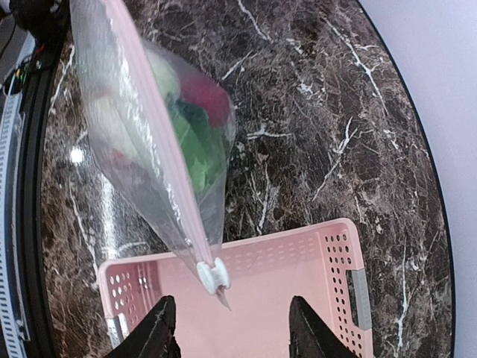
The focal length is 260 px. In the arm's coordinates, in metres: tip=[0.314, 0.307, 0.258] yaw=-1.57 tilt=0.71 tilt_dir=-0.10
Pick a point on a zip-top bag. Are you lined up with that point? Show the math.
Zip-top bag: pixel (161, 119)
Spot straight below the gripper: (218, 266)
Gap right in the picture ≈ -0.032 m
Gap up in the picture ≈ 0.079 m
Picture right, in the arm's axes = (cos(yaw), sin(yaw)) = (cos(-1.57), sin(-1.57)) = (0.001, -1.000)
Picture up, in the arm's axes = (-sin(yaw), cos(yaw)) = (1.000, 0.001)
Move = gap right × picture right + gap up × picture up = -0.032 × (0.001, -1.000) + 0.079 × (1.000, 0.001) = (0.079, 0.032) m
Goal = tip + move = (0.314, 0.307) + (0.079, 0.032) = (0.393, 0.339) m
Length of the move = √(0.079² + 0.032²) = 0.085 m
Lined up (within 0.02 m)? 0.085 ≥ 0.02, so no
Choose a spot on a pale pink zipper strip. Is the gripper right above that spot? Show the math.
Pale pink zipper strip: pixel (169, 152)
Spot straight below the gripper: (218, 266)
Gap right in the picture ≈ -0.028 m
Gap up in the picture ≈ 0.065 m
Picture right, in the arm's axes = (cos(yaw), sin(yaw)) = (cos(-1.57), sin(-1.57)) = (0.001, -1.000)
Picture up, in the arm's axes = (-sin(yaw), cos(yaw)) = (1.000, 0.001)
Move = gap right × picture right + gap up × picture up = -0.028 × (0.001, -1.000) + 0.065 × (1.000, 0.001) = (0.065, 0.028) m
Goal = tip + move = (0.314, 0.307) + (0.065, 0.028) = (0.379, 0.335) m
Length of the move = √(0.065² + 0.028²) = 0.071 m
Lined up (within 0.02 m)? 0.071 ≥ 0.02, so no
